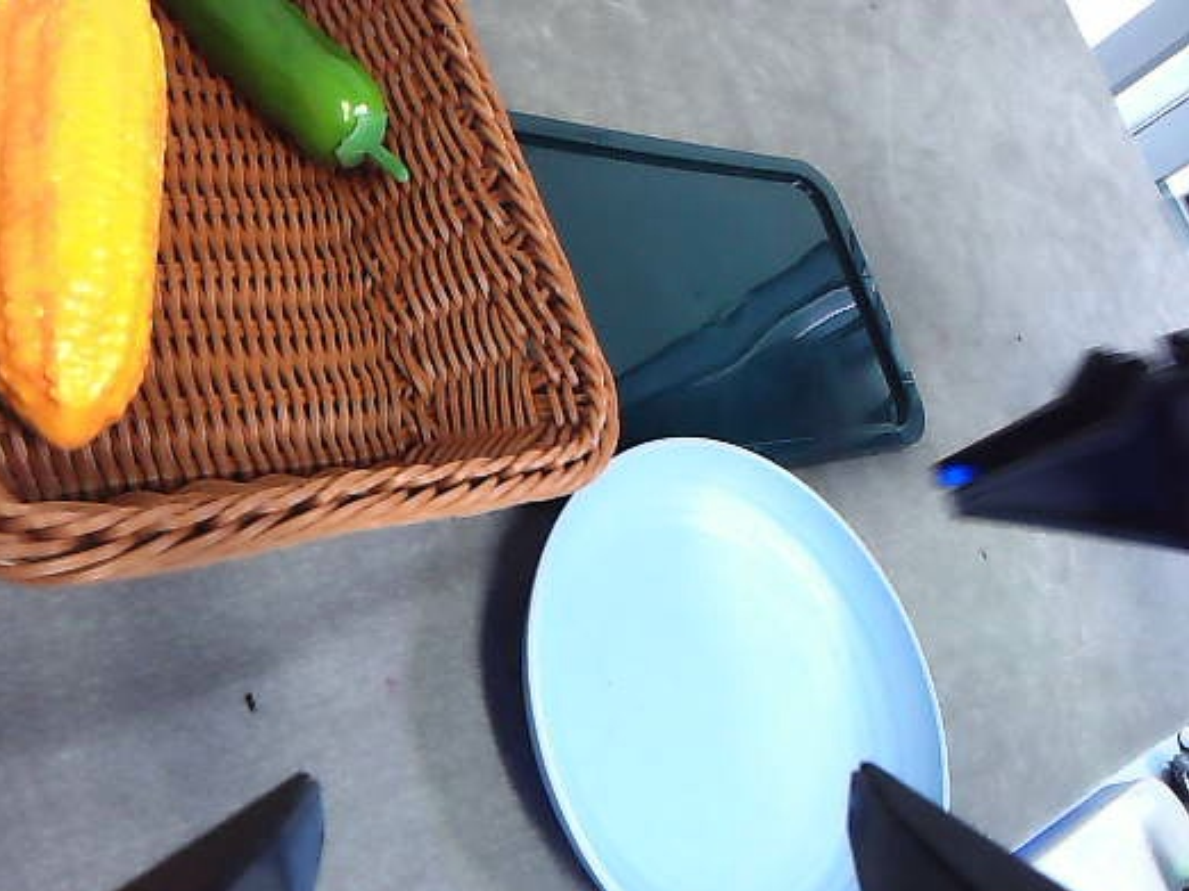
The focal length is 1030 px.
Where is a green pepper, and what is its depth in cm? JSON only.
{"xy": [288, 78], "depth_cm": 31.9}
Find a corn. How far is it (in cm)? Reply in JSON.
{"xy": [62, 192], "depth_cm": 24.2}
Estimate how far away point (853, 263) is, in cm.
55.0
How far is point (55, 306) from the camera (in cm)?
23.8
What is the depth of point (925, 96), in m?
0.70
